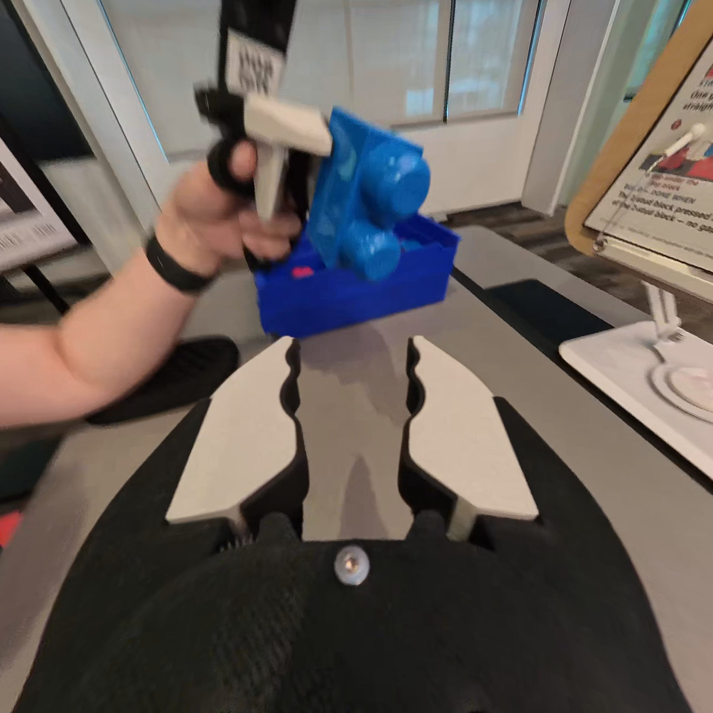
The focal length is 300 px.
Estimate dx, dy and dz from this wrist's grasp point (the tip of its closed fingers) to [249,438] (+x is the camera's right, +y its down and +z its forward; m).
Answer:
(-0.027, 0.028, -0.067)

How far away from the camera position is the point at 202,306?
54.6 centimetres

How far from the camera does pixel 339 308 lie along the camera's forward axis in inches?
16.83

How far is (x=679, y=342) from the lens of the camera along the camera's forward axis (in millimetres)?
342

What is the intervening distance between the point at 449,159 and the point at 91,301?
3.151m

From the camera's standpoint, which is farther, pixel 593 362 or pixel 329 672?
pixel 593 362

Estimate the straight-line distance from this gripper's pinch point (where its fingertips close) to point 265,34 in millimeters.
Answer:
230

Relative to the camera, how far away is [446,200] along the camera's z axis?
2916mm

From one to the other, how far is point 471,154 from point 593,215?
3076 mm

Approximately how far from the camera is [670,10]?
2.504 metres

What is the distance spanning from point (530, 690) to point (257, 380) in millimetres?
90

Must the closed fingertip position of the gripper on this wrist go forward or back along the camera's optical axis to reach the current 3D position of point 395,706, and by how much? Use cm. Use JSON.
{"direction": "back", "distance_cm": 10.8}

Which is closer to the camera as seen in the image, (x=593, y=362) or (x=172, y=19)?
(x=593, y=362)

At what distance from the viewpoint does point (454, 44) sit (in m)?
2.278

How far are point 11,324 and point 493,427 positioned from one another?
3133 mm

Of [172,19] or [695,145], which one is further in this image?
[172,19]

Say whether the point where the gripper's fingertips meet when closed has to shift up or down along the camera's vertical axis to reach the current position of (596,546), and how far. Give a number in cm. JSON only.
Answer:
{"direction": "down", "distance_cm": 4.2}

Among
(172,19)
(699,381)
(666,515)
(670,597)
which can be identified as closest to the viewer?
(670,597)

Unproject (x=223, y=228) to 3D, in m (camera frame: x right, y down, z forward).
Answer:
(-0.111, -0.107, 0.250)

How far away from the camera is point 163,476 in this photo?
0.069m

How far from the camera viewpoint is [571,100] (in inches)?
94.39

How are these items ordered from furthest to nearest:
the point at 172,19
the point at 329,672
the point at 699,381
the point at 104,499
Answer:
the point at 172,19, the point at 699,381, the point at 104,499, the point at 329,672

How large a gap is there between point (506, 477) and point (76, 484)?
1.321 ft

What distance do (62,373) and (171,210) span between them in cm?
20.6

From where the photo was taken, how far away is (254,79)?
0.223m

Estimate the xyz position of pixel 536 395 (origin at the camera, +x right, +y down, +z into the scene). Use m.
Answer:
(0.196, 0.042, 0.326)

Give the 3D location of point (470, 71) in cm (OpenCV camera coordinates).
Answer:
(91.5, -228.6, 239.6)
